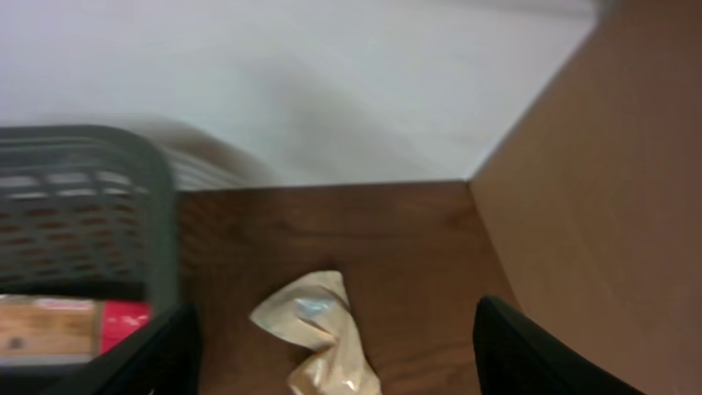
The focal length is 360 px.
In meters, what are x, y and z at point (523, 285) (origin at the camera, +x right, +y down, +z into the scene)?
(0.295, 0.151, 0.594)

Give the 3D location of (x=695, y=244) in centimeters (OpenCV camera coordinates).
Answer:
(35.8, 5.0, 36.3)

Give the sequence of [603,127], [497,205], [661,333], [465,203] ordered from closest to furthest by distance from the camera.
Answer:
[661,333] < [603,127] < [497,205] < [465,203]

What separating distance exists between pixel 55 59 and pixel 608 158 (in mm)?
644

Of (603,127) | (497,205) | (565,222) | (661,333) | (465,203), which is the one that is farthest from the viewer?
(465,203)

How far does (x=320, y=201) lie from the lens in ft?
2.076

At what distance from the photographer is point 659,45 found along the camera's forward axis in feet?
1.264

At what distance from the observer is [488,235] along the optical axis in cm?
66.9

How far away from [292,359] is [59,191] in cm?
33.5

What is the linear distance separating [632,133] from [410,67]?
0.899 feet

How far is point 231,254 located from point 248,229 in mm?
48

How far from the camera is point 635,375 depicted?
16.67 inches

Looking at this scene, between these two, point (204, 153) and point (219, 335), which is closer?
point (219, 335)

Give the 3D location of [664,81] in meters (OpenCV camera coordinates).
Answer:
(0.343, -0.124, 0.383)

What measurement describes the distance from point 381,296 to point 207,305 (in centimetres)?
25.6

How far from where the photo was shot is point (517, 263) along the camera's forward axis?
0.607 m

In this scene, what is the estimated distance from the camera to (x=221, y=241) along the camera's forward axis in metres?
0.553

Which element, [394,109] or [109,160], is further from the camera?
[394,109]

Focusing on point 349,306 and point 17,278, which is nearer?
point 17,278

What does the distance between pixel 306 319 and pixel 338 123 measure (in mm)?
279

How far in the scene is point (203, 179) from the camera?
1.875 ft

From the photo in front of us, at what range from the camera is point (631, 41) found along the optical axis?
0.413 metres

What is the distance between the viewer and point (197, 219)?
22.28 inches
